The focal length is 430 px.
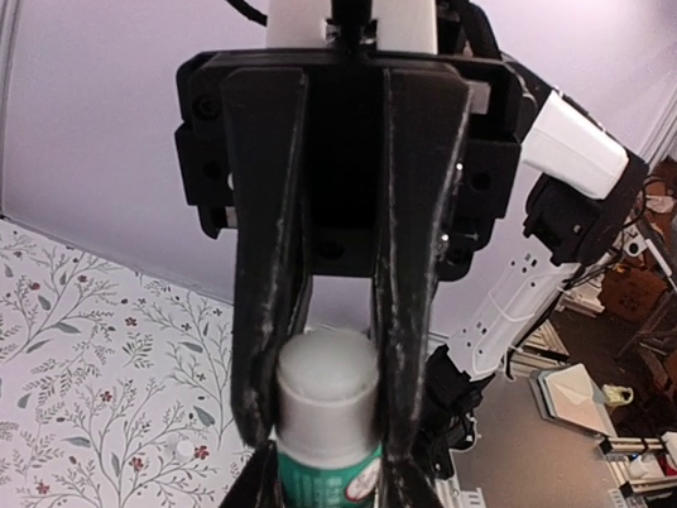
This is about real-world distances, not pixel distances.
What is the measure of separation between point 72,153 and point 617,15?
0.858m

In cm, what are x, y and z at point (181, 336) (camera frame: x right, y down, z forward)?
(-21.4, 11.4, 55.4)

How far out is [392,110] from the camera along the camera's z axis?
0.086 metres

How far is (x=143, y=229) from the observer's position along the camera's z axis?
63.9cm

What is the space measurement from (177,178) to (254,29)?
24.3 centimetres

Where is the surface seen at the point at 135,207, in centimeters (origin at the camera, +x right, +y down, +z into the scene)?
(-31.5, -7.0, 61.8)

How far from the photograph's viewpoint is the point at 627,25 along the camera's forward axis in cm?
49.4

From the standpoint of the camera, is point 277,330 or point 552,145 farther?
point 552,145

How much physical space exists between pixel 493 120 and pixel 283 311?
0.090 meters

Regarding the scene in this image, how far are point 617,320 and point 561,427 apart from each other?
3724 millimetres

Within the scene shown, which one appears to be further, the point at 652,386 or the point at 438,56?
the point at 652,386

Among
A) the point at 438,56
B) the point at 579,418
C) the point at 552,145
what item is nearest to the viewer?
the point at 438,56

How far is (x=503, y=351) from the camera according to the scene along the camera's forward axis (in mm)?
482

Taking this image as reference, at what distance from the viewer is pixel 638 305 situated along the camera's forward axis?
11.592ft

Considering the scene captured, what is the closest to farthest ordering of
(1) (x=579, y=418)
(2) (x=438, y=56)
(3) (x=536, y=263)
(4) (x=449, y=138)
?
(4) (x=449, y=138) < (2) (x=438, y=56) < (3) (x=536, y=263) < (1) (x=579, y=418)

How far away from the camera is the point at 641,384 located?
2.640 m

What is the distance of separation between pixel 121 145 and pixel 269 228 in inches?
23.61

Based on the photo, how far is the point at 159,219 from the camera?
63.1 centimetres

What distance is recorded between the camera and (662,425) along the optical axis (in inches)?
81.45

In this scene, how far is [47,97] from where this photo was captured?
1.674 ft

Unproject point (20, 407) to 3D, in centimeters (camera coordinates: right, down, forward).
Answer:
(-34.2, 17.0, 35.9)

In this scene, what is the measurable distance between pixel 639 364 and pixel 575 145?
11.467ft

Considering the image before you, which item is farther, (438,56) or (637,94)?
(637,94)
